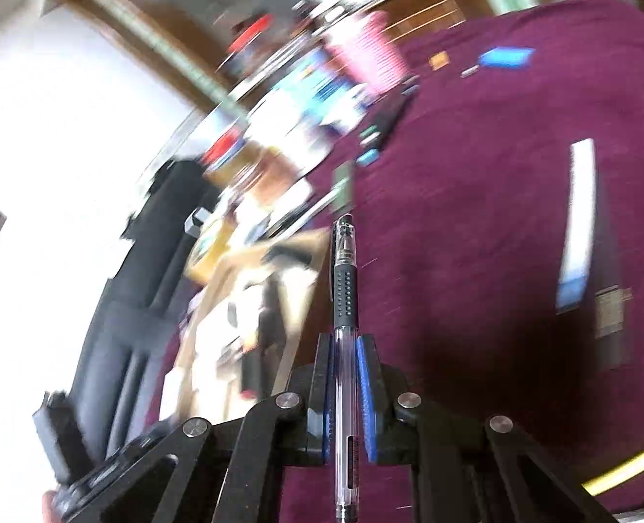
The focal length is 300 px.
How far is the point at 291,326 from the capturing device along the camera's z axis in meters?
0.28

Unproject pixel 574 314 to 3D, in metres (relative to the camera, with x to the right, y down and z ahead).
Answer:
(0.145, 0.031, 0.125)

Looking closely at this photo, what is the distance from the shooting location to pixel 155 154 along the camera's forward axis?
1.45 meters

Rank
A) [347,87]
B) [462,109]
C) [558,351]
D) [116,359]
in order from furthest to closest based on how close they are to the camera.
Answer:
[116,359], [347,87], [462,109], [558,351]

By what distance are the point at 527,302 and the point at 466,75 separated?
334mm

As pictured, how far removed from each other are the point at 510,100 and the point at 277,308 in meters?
0.34

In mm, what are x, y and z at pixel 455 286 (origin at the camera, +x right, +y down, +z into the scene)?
(93, 18, 193)

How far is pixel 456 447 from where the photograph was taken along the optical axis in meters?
0.06

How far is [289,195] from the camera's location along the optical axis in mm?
392

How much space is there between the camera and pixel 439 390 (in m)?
0.16

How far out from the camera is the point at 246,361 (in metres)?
0.28

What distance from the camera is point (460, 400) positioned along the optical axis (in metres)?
0.15

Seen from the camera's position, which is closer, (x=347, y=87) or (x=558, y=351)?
(x=558, y=351)

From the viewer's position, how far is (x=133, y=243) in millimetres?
1152

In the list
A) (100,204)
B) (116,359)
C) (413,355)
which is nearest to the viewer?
(413,355)

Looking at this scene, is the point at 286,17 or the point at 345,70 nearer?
the point at 345,70

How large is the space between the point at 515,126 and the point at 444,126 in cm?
8.8

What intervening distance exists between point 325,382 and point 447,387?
10.7 centimetres

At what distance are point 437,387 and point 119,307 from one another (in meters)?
1.28

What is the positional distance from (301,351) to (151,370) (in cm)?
111.1

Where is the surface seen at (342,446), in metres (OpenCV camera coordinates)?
(0.007, 0.073, 0.102)

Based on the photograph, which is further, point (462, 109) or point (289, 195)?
point (289, 195)

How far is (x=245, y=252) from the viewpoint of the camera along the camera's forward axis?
14.37 inches
